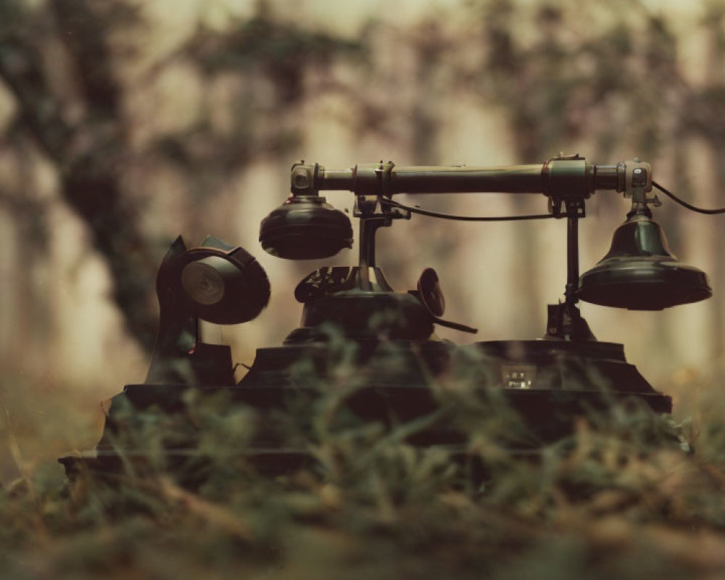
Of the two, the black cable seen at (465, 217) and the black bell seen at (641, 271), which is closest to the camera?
The black bell.

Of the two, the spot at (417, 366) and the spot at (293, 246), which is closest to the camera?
The spot at (417, 366).

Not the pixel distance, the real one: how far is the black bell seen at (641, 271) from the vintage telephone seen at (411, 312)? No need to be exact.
120mm.

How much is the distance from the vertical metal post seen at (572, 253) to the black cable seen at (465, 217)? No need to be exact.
88mm.

